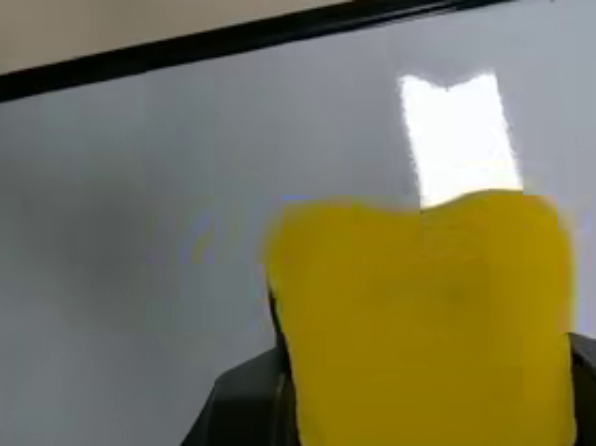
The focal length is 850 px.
estimated depth of the spot at (447, 258) - 8.8 centimetres
the spot at (496, 311) observed depth - 8.5 centimetres
further back: the spot at (391, 31) or the spot at (322, 365) - the spot at (391, 31)
lens-to-spot at (532, 1) distance - 15.0 centimetres
d(the spot at (468, 275), the spot at (447, 258)) - 0.3 centimetres
depth at the spot at (468, 275) - 8.7 centimetres
sensor-to-spot at (530, 346) distance - 8.3 centimetres
range the spot at (530, 346) to the spot at (532, 1) - 8.7 centimetres
